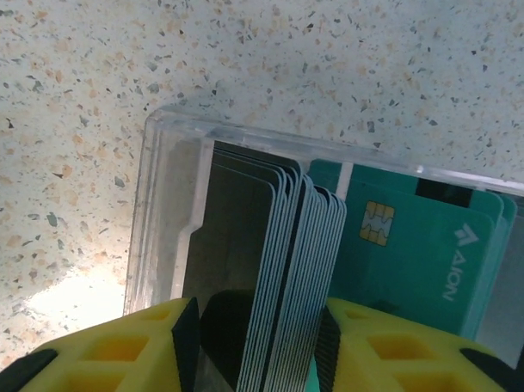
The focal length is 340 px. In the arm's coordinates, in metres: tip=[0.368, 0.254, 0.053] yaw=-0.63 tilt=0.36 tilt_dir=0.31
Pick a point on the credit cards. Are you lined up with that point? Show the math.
Credit cards: pixel (296, 237)
Spot straight below the gripper: (254, 314)
Gap right in the picture ≈ 0.005 m
Gap up in the picture ≈ 0.027 m
Picture right, in the arm's axes = (cos(yaw), sin(yaw)) = (cos(-0.63), sin(-0.63)) = (0.808, -0.589)
Picture up, in the arm's axes = (-sin(yaw), cos(yaw)) = (0.589, 0.808)
Move = gap right × picture right + gap up × picture up = 0.005 × (0.808, -0.589) + 0.027 × (0.589, 0.808) = (0.020, 0.019) m
Target = tip + move = (0.368, 0.254) + (0.020, 0.019) = (0.388, 0.273) m
Length of the move = √(0.020² + 0.019²) = 0.028 m
Lined up (within 0.02 m)? 0.028 ≥ 0.02, so no
